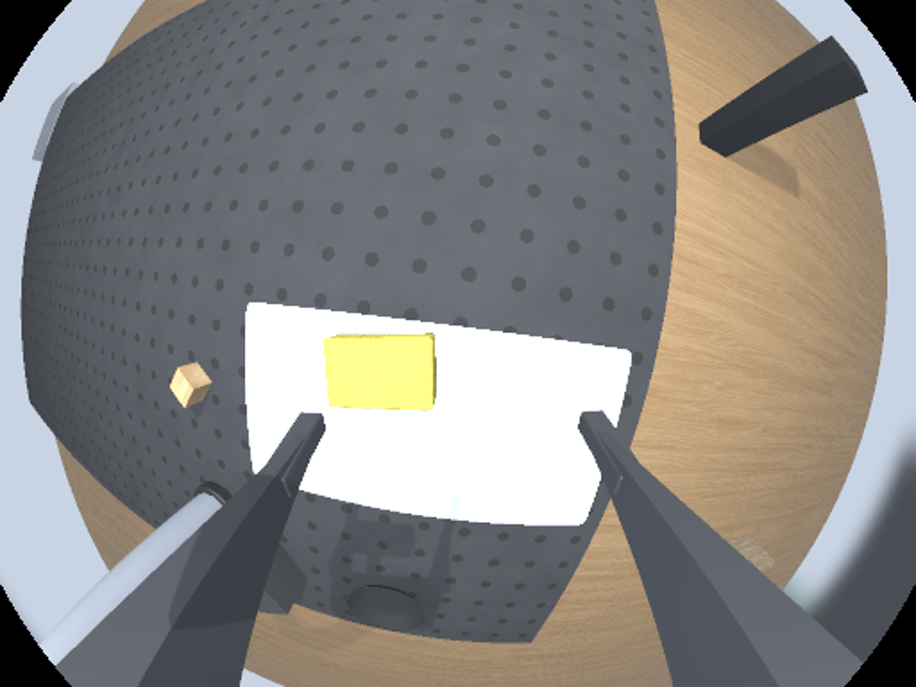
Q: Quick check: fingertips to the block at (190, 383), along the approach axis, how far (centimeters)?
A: 17.3 cm.
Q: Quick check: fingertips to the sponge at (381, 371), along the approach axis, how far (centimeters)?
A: 16.3 cm.
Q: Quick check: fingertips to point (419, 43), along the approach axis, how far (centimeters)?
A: 29.1 cm.
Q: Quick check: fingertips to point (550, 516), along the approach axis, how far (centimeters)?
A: 15.1 cm.
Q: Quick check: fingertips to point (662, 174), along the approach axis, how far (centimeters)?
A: 24.2 cm.
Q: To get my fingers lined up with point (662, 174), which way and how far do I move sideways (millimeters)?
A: 244 mm to the right.
